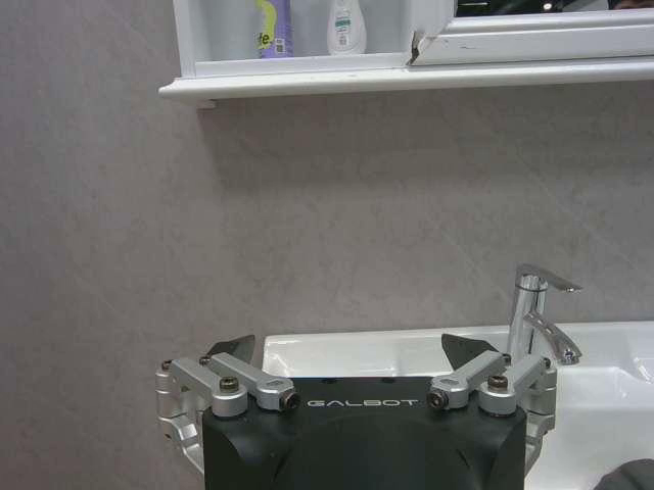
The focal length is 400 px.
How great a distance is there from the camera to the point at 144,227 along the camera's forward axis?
62.2 centimetres

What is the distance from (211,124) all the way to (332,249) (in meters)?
0.257

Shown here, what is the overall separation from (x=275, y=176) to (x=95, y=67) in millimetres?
293

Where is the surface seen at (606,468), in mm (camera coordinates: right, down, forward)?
(378, 297, 542)

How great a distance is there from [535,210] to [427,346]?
10.48 inches

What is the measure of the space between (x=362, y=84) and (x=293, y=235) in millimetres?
250

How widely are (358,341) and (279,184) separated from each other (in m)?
0.275

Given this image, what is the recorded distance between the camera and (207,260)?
634 millimetres

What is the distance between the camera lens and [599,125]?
0.576 metres

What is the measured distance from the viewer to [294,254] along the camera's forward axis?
628 mm

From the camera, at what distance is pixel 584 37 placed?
450 millimetres

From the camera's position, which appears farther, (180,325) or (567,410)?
(180,325)

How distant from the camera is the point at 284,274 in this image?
2.088 ft

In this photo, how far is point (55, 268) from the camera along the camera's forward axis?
0.640 metres

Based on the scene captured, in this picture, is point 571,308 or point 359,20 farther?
point 571,308

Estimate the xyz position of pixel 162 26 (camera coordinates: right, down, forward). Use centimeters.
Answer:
(-22.8, -30.9, 55.0)

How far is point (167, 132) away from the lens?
0.586m

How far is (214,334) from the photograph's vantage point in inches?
25.13

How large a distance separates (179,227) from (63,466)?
51.8 cm

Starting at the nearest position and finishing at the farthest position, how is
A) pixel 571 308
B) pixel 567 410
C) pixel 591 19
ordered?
pixel 591 19 → pixel 567 410 → pixel 571 308

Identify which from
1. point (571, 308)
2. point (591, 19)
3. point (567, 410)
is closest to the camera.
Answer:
point (591, 19)

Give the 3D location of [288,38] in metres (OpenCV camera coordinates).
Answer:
(-0.050, -0.266, 0.502)

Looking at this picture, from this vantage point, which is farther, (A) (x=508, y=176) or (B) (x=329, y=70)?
(A) (x=508, y=176)
